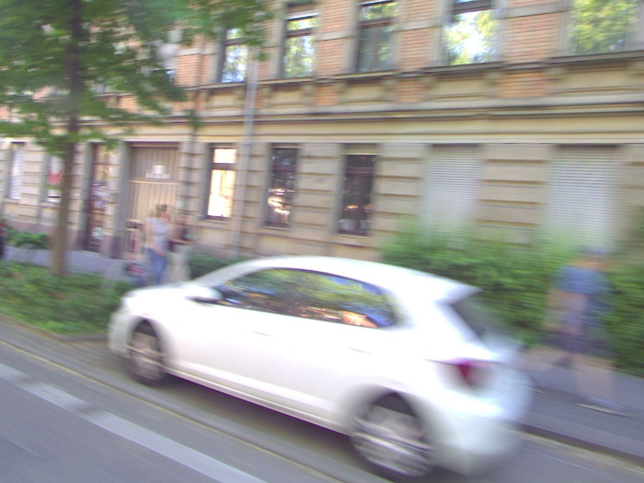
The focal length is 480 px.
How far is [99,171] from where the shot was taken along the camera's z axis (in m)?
15.7

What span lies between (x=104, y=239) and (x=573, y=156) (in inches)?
499

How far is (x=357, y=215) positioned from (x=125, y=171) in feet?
25.5

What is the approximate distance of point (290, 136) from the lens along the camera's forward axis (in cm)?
1178

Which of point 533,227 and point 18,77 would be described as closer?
point 18,77

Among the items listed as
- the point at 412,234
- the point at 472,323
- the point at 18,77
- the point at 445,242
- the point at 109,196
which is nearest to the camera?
the point at 472,323

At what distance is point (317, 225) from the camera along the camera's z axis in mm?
11333

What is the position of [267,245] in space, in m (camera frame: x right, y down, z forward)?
(-1.39, 0.10, 12.04)

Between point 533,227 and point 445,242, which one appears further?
point 445,242

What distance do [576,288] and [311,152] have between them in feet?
23.3

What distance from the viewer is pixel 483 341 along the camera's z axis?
11.8 feet

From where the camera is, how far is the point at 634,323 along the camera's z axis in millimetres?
7487

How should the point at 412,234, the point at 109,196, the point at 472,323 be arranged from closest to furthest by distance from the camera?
the point at 472,323 < the point at 412,234 < the point at 109,196

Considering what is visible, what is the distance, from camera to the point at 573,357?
6.02 metres

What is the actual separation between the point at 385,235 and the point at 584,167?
3847 mm

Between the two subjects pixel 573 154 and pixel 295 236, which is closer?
pixel 573 154

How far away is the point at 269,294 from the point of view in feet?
13.4

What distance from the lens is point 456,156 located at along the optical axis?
10335 mm

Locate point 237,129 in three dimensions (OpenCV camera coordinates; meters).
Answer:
(-2.24, -2.85, 12.47)

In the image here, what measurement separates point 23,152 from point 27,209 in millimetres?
2310

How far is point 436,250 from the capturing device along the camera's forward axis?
29.0ft

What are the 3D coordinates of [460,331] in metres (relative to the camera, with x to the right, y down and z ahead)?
(0.98, 0.62, 3.55)

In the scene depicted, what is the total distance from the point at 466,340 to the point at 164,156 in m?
12.3
